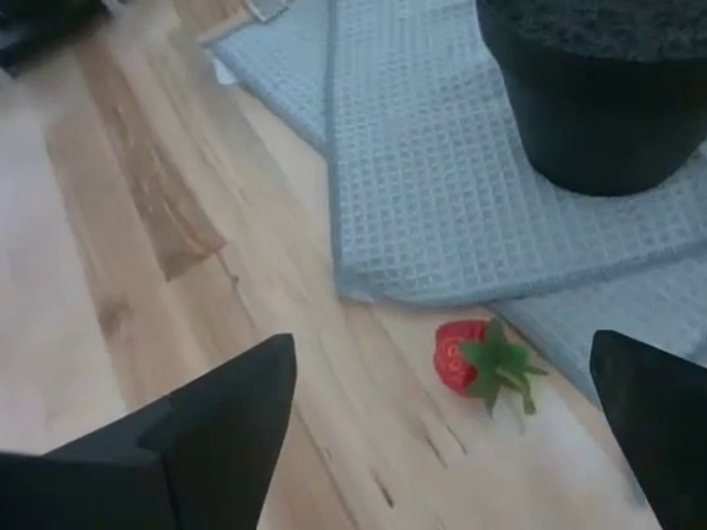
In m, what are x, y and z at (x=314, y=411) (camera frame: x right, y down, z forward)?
(-0.017, 0.066, 0.218)

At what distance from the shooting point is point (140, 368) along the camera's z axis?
0.256m

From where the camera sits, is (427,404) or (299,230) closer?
(427,404)

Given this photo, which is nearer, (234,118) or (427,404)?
(427,404)

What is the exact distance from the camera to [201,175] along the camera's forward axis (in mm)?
304

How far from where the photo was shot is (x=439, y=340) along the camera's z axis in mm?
191

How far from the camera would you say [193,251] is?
0.918ft

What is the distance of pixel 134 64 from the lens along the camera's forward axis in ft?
1.230

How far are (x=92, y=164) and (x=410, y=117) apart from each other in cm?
21.9

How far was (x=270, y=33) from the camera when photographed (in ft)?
1.111

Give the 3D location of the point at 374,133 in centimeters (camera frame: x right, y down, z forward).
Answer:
(1.3, -7.4, 27.1)

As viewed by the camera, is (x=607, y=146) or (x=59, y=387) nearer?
(x=607, y=146)

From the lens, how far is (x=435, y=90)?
27.2cm

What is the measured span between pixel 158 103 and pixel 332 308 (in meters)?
0.213

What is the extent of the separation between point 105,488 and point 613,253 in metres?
0.208

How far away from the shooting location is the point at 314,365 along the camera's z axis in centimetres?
22.8

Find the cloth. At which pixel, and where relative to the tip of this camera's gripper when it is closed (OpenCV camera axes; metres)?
(516, 192), offset (0.059, -0.055, 0.122)

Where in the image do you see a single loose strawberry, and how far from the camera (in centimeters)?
(476, 358), 17.7 centimeters

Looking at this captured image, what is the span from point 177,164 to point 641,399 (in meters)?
0.297
